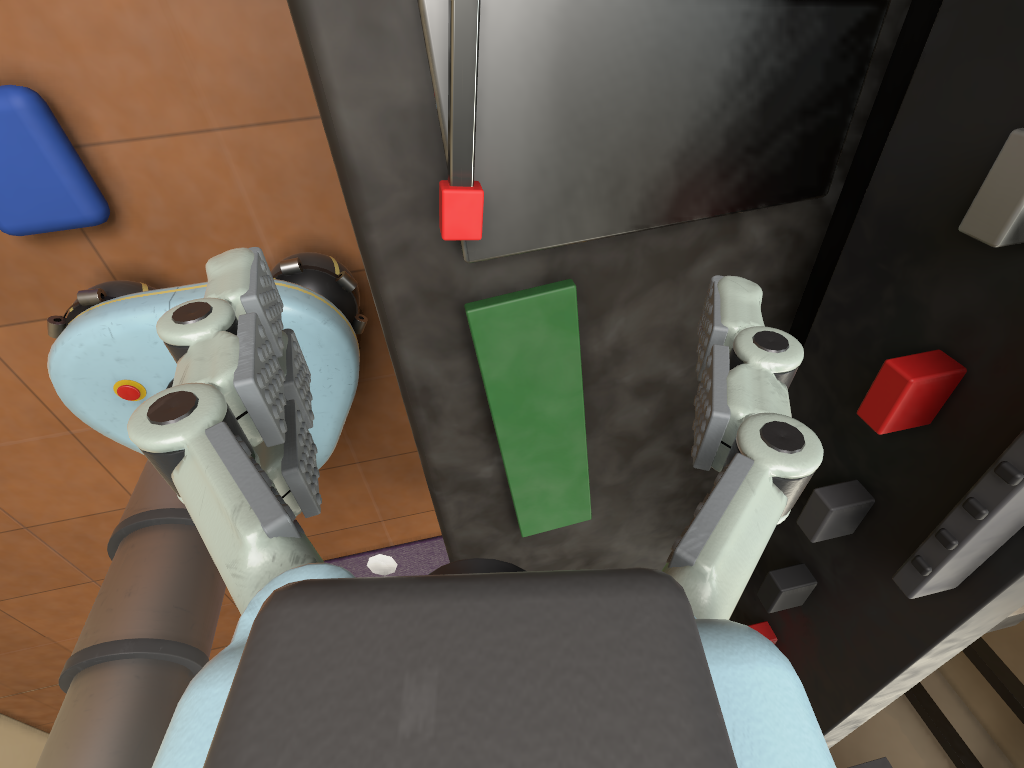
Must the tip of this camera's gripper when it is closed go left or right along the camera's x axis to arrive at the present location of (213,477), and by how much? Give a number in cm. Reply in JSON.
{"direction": "left", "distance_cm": 4.0}

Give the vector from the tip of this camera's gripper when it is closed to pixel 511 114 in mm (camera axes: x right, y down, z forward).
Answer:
(4, -127, 130)

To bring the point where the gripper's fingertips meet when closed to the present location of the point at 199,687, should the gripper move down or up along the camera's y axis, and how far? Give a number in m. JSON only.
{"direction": "down", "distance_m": 0.052}

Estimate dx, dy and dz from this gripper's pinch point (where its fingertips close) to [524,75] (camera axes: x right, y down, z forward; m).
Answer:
(0.011, -0.141, 0.120)

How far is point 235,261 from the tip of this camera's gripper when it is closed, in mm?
67

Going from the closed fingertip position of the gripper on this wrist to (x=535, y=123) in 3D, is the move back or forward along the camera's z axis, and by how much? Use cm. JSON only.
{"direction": "forward", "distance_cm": 13.6}

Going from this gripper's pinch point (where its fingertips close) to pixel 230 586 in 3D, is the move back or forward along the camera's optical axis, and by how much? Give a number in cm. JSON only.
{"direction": "back", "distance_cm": 7.6}

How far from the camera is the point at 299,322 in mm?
849

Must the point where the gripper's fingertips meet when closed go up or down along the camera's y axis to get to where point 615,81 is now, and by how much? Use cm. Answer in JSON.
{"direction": "up", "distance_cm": 14.5}

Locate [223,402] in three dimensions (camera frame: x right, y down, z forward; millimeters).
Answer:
(-50, 3, 87)

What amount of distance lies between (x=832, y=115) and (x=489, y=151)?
21.7cm

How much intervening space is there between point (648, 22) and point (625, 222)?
0.354 feet

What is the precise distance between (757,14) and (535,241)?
16.7 cm

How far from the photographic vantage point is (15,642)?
1.687 meters

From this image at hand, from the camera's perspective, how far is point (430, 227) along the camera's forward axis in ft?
1.032

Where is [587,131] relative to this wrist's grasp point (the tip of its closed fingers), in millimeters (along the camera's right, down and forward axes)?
(48, -124, 144)

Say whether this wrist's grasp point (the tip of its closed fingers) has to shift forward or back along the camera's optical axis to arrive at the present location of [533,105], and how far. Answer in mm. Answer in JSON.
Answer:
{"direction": "forward", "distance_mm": 130}

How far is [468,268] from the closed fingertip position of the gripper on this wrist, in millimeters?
203

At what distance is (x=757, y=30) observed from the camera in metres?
0.272

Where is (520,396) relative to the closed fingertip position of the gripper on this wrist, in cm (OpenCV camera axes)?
(1.1, 3.2, 26.4)
